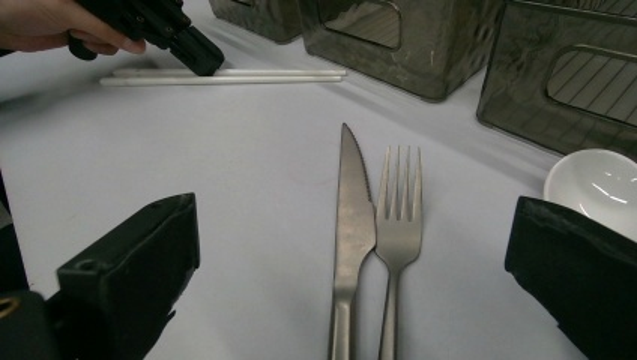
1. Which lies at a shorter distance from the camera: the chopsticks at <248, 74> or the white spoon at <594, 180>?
the white spoon
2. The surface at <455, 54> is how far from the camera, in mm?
approximately 209 mm
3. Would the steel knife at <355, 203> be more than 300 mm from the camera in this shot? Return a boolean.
false
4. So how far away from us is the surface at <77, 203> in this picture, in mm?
approximately 220 mm
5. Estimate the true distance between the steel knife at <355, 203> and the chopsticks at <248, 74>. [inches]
approximately 7.1 in
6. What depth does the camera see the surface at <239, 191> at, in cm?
approximately 20.3 cm
